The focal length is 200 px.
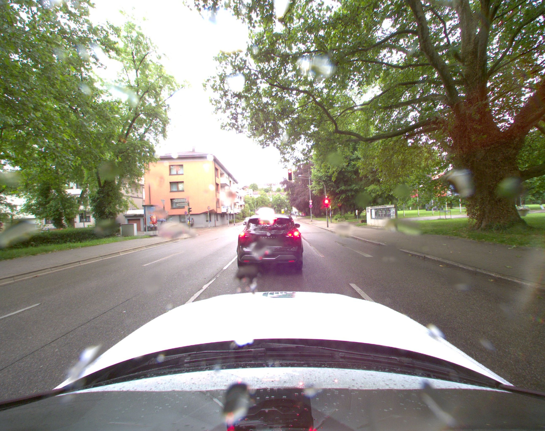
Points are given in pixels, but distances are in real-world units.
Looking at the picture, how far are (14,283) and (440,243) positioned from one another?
575 inches

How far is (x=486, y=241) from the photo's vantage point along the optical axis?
307 inches

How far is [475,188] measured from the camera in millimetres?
9390

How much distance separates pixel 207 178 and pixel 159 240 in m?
20.8

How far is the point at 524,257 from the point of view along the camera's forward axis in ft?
18.2

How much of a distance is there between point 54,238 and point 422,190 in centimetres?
2736

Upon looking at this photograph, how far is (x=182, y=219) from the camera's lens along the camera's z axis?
34.4m

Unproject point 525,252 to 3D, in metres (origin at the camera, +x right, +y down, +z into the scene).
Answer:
(7.47, 1.11, 6.10)

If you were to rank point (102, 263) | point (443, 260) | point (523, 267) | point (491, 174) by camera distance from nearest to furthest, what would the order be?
point (523, 267) → point (443, 260) → point (102, 263) → point (491, 174)

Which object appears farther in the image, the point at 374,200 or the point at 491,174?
the point at 374,200

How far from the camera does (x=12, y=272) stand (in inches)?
257

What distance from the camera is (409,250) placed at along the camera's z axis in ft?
25.6

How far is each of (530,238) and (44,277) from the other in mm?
16473

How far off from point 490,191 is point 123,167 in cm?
2187

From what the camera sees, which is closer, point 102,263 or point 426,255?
point 426,255

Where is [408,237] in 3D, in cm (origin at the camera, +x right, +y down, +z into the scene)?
(681, 120, 1051)

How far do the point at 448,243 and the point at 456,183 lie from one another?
264cm

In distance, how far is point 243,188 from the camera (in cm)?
7362

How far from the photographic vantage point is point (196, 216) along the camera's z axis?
112 ft

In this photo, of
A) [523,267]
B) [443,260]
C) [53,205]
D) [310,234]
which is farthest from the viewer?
[53,205]

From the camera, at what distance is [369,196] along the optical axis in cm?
3073

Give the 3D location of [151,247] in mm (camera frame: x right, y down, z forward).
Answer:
(-7726, 2029, 12581)
